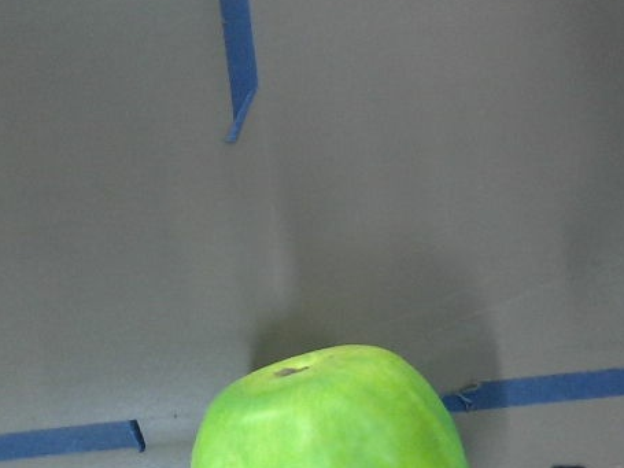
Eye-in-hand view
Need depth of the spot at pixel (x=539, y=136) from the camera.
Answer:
22.1 cm
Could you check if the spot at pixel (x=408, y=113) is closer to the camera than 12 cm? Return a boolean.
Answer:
False
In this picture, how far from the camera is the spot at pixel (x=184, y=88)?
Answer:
22.5 cm
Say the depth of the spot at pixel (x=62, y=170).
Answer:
22.8 cm
